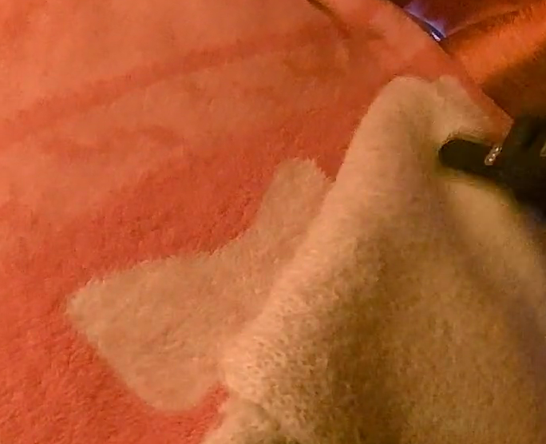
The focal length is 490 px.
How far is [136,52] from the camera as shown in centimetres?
16.9

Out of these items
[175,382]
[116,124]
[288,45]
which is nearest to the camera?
[175,382]

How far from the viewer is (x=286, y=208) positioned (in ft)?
0.519

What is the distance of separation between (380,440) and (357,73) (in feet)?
0.587

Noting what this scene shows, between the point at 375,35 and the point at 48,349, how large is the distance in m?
0.233

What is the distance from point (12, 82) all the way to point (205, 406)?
11.7 cm

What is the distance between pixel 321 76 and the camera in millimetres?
215

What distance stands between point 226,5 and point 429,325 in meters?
0.169

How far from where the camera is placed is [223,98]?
175 millimetres

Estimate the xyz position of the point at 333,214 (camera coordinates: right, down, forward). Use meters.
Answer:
(0.018, -0.002, 0.149)

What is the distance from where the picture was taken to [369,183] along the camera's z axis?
0.160 m

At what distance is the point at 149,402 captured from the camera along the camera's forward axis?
10.6 cm

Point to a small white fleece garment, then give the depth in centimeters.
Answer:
(406, 316), 12.8 centimeters

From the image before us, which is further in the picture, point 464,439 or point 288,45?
point 288,45

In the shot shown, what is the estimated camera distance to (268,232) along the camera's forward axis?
14.9cm

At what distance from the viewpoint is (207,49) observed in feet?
0.617

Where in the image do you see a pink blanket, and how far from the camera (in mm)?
(6, 155), 123 mm

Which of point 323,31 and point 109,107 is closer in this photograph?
point 109,107

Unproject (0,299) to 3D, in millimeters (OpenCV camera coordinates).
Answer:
(-66, 15, 104)
